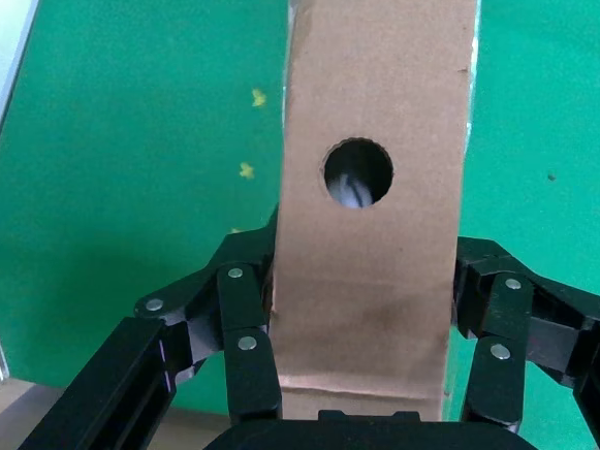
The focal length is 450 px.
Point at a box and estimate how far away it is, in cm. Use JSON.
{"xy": [375, 161], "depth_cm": 12.0}
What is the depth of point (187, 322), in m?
0.105
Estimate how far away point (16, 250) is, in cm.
35.4
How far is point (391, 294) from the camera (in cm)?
11.9
